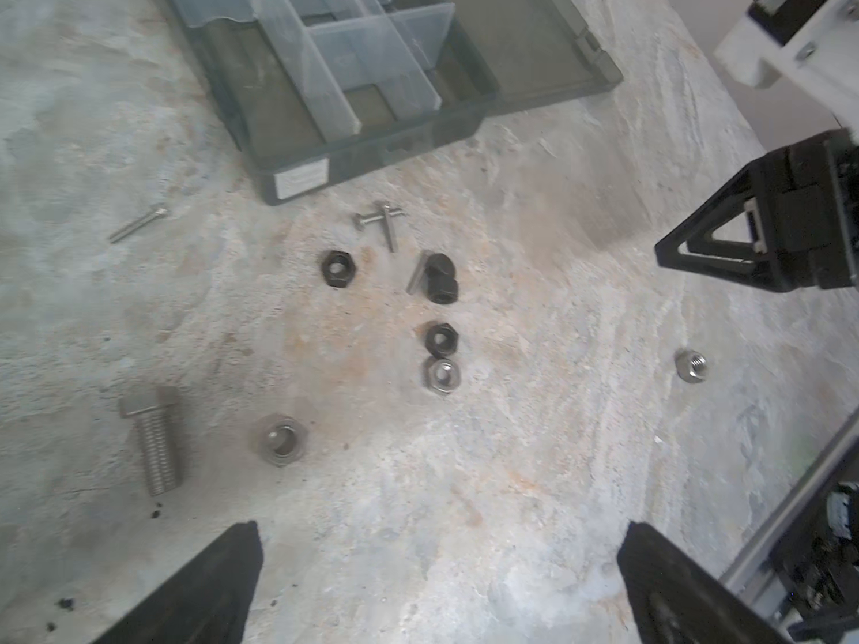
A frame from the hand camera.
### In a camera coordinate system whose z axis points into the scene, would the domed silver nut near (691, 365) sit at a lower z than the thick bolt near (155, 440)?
no

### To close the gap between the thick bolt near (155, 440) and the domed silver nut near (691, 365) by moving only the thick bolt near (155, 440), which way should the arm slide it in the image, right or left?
right

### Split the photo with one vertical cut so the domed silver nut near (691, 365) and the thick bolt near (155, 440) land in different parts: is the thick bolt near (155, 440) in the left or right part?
left

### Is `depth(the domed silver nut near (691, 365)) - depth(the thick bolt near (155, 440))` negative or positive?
positive

